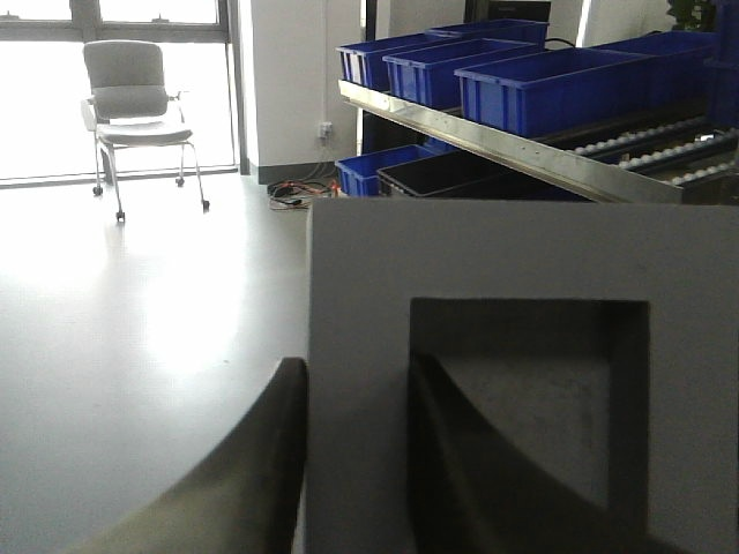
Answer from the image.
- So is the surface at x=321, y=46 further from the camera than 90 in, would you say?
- Yes
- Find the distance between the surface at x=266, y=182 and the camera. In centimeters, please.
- 378.4 cm
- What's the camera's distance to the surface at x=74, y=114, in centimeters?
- 360.9 cm
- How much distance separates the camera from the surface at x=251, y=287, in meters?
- 2.421 m
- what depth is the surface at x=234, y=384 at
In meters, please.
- 1.813 m
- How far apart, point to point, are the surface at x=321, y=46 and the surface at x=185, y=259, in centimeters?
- 168.0 cm
